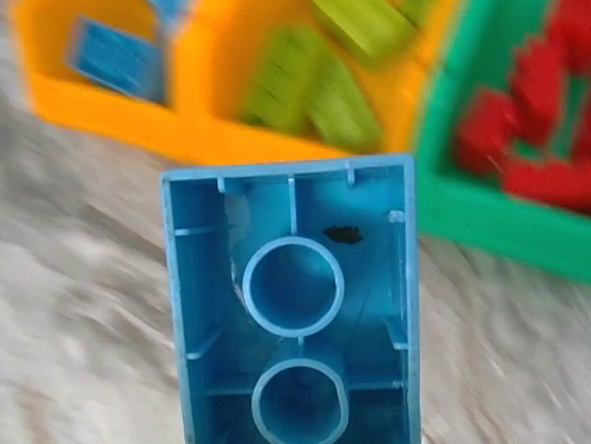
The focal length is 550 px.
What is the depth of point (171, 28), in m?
0.35
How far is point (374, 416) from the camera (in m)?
0.08
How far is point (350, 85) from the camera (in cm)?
32.3
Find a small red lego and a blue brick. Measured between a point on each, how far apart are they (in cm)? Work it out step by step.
Small red lego: at (487, 128), depth ≈ 27.6 cm
Blue brick: at (294, 256), depth ≈ 7.8 cm
Gap across the image ≈ 12.0 cm
Depth gap = 27.6 − 7.8 = 19.8 cm
Straight-line distance = √(gap across the image² + depth gap²) = √(12.0² + 19.8²) = 23.2 cm
